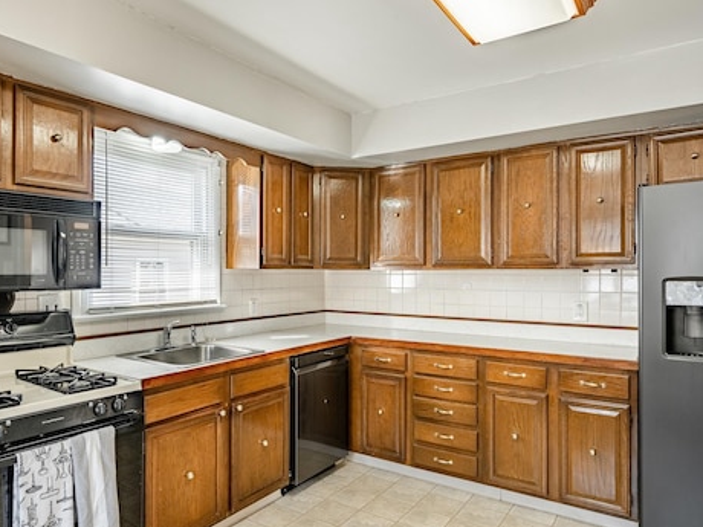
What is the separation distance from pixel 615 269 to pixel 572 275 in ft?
0.84

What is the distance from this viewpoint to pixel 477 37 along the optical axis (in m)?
2.51

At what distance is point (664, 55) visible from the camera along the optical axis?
2.87 m

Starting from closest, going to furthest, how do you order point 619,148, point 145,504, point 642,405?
point 145,504 → point 642,405 → point 619,148

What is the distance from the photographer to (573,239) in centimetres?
336

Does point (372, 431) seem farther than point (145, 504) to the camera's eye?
Yes

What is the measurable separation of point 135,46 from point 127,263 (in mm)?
1234

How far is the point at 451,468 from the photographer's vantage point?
3408 mm

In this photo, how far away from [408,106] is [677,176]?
1618mm

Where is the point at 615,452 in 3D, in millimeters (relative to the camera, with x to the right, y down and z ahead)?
(1410, 1026, 2940)

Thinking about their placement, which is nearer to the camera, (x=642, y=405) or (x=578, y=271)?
(x=642, y=405)

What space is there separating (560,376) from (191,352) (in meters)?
2.19

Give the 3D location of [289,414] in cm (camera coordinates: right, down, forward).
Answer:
(-39, 94, 317)

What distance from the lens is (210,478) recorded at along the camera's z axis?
2.59 meters

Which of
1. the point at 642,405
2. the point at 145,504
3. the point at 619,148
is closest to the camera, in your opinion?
the point at 145,504

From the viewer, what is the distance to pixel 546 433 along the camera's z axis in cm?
312

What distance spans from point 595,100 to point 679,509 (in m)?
2.10

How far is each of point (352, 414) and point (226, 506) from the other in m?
1.27

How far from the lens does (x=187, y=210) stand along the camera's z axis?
331 cm

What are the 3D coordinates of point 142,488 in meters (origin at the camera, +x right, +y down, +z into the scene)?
(-0.93, 1.00, 2.22)

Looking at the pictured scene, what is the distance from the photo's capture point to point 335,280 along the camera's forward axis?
4.61 metres

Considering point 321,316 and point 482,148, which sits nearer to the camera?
point 482,148

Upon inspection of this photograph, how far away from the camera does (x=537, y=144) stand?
11.4 feet
